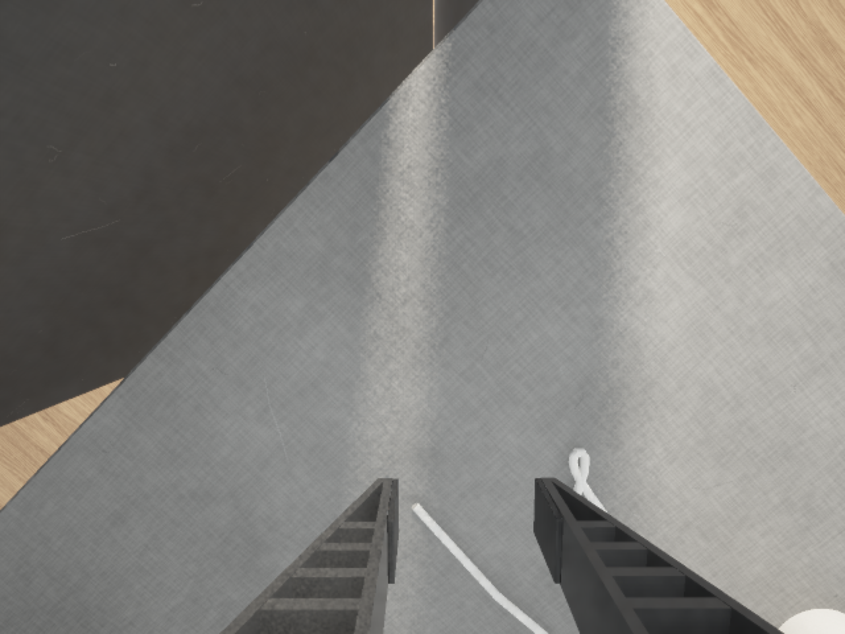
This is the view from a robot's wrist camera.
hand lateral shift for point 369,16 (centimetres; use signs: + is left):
5.6
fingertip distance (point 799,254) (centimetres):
23.6
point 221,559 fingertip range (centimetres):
22.8
